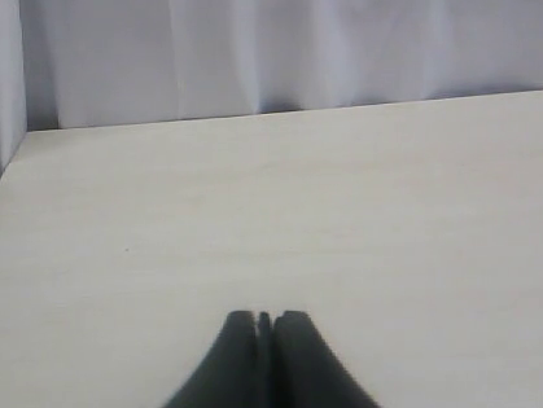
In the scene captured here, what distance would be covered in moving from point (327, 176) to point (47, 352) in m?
0.274

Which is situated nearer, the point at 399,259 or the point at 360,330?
the point at 360,330

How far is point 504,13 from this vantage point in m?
0.641

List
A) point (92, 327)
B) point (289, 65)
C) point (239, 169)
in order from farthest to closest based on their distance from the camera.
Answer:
point (289, 65) > point (239, 169) > point (92, 327)

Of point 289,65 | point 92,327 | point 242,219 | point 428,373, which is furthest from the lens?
point 289,65

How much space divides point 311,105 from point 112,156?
0.703 feet

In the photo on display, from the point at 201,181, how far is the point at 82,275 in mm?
148

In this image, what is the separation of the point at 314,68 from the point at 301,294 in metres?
0.313

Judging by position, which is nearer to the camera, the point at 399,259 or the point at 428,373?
the point at 428,373

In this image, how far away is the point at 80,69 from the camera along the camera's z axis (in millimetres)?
659

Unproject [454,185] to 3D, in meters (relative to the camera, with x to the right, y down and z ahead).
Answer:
(0.151, -0.015, 0.528)

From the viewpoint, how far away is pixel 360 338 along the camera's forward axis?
0.382 meters

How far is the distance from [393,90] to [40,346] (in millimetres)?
444

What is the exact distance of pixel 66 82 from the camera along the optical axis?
0.667 meters

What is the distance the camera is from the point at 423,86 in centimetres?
67.9

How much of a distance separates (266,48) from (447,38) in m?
0.184

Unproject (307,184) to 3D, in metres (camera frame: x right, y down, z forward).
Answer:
(0.031, -0.017, 0.551)

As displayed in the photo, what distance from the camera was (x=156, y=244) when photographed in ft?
1.612

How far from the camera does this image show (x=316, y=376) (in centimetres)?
9.1

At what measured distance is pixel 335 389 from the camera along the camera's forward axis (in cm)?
8.8

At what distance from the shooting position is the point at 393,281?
1.403 ft

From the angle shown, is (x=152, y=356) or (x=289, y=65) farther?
(x=289, y=65)

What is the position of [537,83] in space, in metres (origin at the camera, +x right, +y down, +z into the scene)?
(0.282, -0.128, 0.682)
